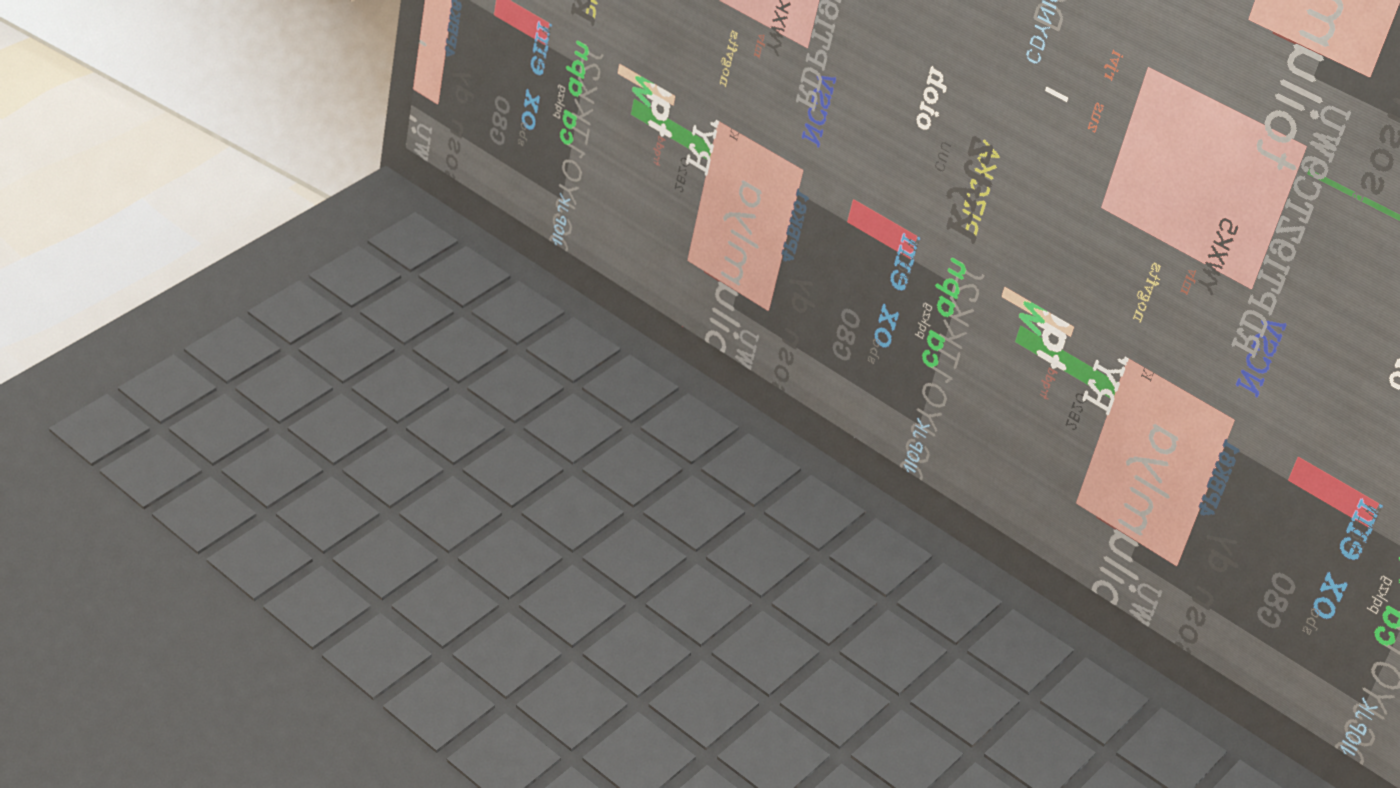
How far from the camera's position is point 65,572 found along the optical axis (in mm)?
471

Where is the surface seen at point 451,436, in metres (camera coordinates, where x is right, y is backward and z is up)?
(-0.057, -0.504, -0.010)

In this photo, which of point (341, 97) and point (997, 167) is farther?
point (341, 97)

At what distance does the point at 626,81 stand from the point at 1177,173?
143 mm

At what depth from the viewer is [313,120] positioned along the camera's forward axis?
2.001ft

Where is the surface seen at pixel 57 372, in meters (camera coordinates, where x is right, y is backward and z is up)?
(-0.150, -0.516, 0.005)

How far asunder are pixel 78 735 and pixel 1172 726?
0.220 m

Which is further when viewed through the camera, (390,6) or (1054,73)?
(390,6)

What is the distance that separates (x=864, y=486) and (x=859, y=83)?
3.64 inches

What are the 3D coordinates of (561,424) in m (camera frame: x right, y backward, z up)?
(-0.032, -0.508, -0.007)

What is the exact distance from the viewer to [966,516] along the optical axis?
0.483 metres

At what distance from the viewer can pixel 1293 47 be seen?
39.7 cm

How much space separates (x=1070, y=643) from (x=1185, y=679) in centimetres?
2.5

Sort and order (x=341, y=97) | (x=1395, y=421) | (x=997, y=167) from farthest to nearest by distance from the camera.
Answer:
(x=341, y=97) → (x=997, y=167) → (x=1395, y=421)

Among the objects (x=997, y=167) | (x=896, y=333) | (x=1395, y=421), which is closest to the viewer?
(x=1395, y=421)

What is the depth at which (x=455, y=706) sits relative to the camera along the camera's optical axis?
0.447m

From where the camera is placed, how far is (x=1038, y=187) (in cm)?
44.3

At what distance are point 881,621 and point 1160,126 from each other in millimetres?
120

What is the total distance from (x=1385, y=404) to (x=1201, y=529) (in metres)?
0.051

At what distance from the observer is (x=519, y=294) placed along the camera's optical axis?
54.0cm

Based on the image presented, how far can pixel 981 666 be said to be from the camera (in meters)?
0.461

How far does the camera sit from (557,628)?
46.3 cm
